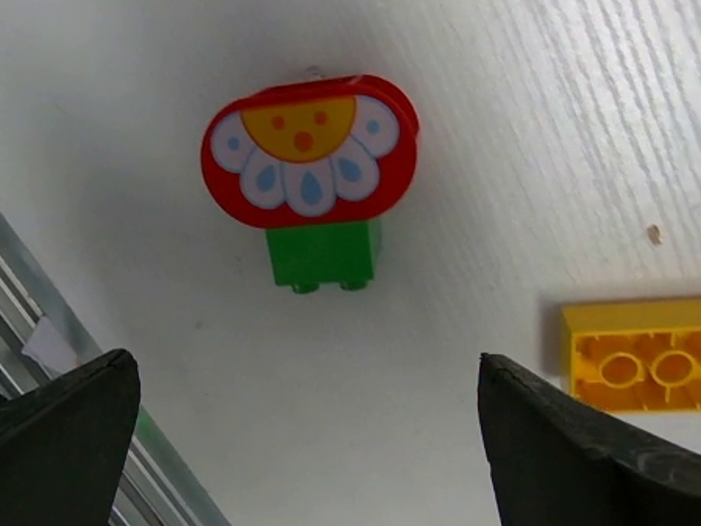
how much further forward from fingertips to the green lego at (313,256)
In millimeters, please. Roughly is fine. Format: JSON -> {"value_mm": 47}
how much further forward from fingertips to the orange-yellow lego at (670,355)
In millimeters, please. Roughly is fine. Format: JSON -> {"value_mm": 29}
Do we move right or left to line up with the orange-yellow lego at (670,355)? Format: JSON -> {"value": "right"}
